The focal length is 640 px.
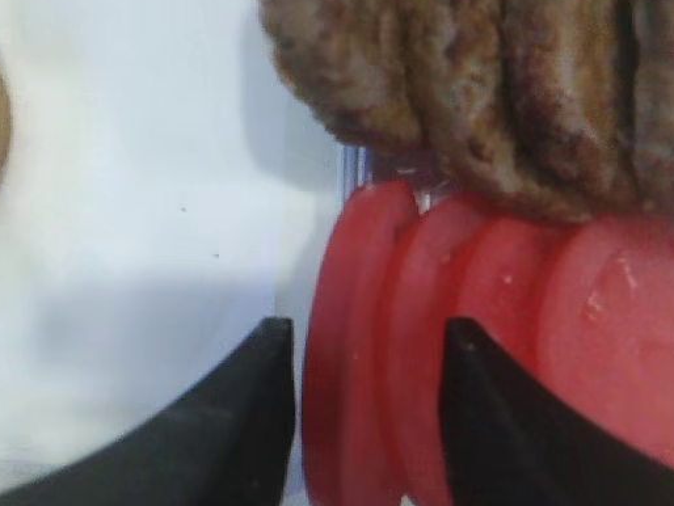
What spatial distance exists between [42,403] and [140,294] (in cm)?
5.0

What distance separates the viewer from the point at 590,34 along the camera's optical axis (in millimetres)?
113

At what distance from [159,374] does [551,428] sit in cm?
15.1

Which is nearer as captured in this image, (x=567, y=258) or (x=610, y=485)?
(x=610, y=485)

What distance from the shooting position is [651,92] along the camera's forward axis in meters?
0.11

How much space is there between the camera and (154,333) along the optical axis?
203 mm

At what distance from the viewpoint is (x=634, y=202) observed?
0.13m

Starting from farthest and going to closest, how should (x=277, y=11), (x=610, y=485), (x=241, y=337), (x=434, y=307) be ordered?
(x=241, y=337)
(x=434, y=307)
(x=277, y=11)
(x=610, y=485)

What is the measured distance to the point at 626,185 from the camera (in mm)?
126

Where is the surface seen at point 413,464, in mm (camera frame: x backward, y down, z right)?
(-130, 43, 16)

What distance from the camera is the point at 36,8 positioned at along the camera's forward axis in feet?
0.63

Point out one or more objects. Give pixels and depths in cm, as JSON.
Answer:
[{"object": "brown patties", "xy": [536, 71], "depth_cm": 11.4}]

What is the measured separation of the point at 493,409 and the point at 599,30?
0.07 meters

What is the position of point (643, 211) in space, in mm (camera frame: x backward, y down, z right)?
(-131, -9, 64)

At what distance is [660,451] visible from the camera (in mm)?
148

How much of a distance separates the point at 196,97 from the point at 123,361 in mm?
85

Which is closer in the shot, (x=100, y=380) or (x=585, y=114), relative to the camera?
(x=585, y=114)

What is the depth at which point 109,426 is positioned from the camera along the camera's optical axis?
0.21m
